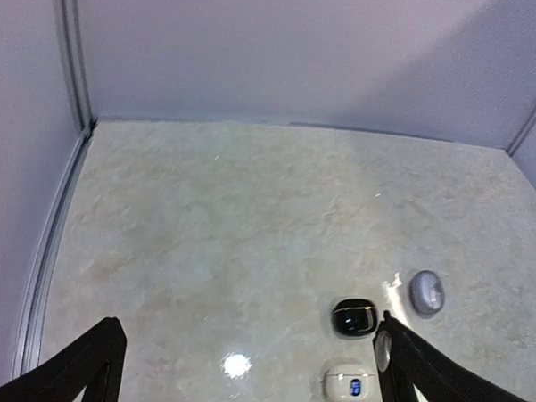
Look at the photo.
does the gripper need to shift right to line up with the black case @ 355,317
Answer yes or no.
yes
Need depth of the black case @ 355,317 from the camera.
From the look of it, the black case @ 355,317 is 30.6 cm from the camera.
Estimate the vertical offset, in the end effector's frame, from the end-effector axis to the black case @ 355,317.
The up/down move of the end effector in its own frame that lines it up with the black case @ 355,317 is 17.9 cm down.
